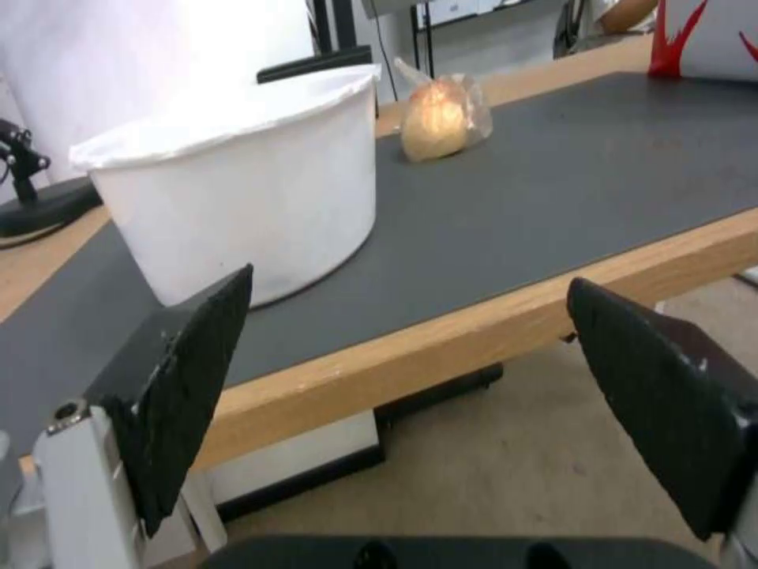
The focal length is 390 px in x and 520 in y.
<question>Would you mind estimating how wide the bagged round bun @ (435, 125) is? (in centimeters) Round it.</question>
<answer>Something like 7 cm.</answer>
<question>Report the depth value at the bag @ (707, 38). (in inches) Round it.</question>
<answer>It's about 18 in away.</answer>
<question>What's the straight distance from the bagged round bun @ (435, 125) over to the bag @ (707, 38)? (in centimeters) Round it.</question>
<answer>Just about 34 cm.</answer>
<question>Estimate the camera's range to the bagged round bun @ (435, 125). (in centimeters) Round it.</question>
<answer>The camera is 43 cm from the bagged round bun @ (435, 125).</answer>
